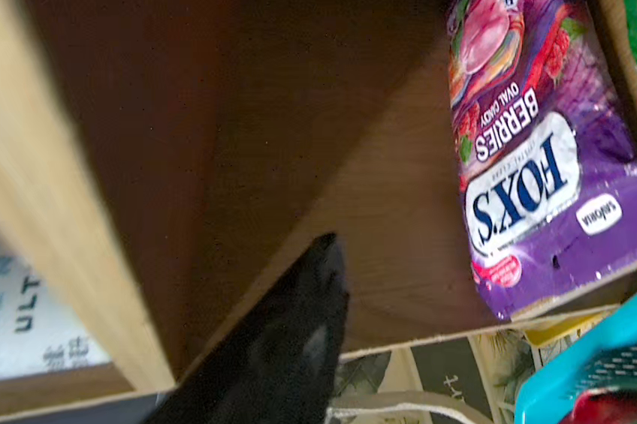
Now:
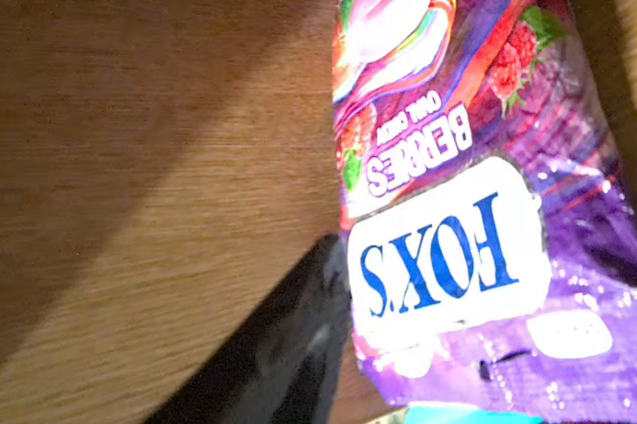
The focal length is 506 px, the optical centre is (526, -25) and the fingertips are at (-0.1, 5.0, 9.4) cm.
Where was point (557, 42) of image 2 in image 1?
[581, 36]
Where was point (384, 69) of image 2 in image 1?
[483, 75]
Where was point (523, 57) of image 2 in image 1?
[563, 49]
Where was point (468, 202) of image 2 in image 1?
[537, 146]
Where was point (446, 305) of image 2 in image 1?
[527, 217]
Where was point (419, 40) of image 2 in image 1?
[503, 52]
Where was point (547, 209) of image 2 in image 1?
[578, 134]
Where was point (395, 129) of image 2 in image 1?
[491, 113]
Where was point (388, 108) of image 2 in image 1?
[487, 101]
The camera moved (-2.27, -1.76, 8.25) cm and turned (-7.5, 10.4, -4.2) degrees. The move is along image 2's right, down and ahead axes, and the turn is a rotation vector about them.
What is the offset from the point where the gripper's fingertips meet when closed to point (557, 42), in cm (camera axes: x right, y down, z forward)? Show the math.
Same point in image 1: (581, 36)
Lens distortion: small
Without the rotation = (581, 36) rotated by (7.5, -10.4, 4.2) degrees = (487, -30)
Disparity in y = -30 − 42 = -72 px
Pixels from centre = -30 − (-25) = -5 px
Depth = (focal length × move down − pixels from centre × move ahead) / disparity = (506 × (-1.76) − (-5) × 8.25) / (-72) = (-890.56 − (-41.25)) / (-72) = -849.31 / (-72) = 11.8 cm
Right of the camera = (x − centre x) × depth / focal length = (557 − 526) × 11.8 / 506 = 0.7 cm
Down from the camera = (y − centre y) × depth / focal length = (42 − (-25)) × 11.8 / 506 = 1.6 cm
From the fingertips = (right, down, depth) − fingertips = (0.7, 1.6, 11.8) − (-0.1, 5.0, 9.4) = (0.8, -3.4, 2.4) cm
Is that point where the fingertips would close? no
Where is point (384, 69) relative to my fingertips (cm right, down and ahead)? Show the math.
Same point in image 1: (483, 75)
Lens distortion: small
Without the rotation = (483, 75) rotated by (7.5, -10.4, 4.2) degrees = (384, 3)
Disparity in y = 3 − 69 = -66 px
Pixels from centre = 3 − (-25) = 28 px
Depth = (focal length × move down − pixels from centre × move ahead) / disparity = (506 × (-1.76) − 28 × 8.25) / (-66) = (-890.56 − 231) / (-66) = -1121.56 / (-66) = 17.0 cm
Right of the camera ≈ -4.8 cm
Down from the camera ≈ 3.0 cm
From the fingertips = (right, down, depth) − fingertips = (-4.8, 3.0, 17.0) − (-0.1, 5.0, 9.4) = (-4.7, -2.0, 7.6) cm
Is that point where the fingertips would close? no
